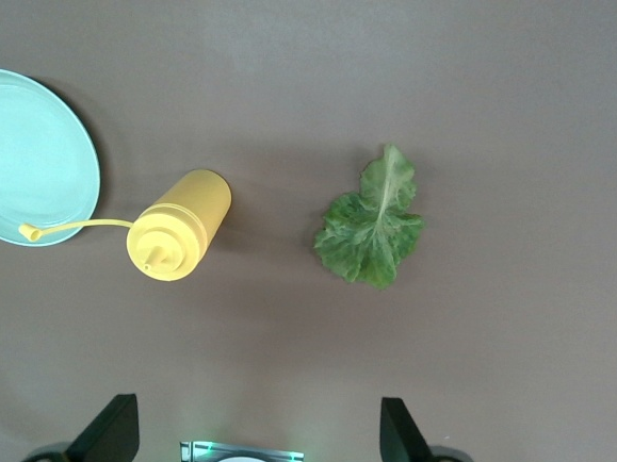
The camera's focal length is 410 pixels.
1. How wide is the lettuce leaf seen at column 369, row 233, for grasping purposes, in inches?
4.1
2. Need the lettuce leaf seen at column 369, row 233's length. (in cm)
15.4
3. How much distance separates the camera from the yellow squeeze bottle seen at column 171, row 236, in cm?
32.8
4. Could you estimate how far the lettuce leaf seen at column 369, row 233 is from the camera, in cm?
48.1
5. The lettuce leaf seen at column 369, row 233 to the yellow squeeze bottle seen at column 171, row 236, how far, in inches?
9.5
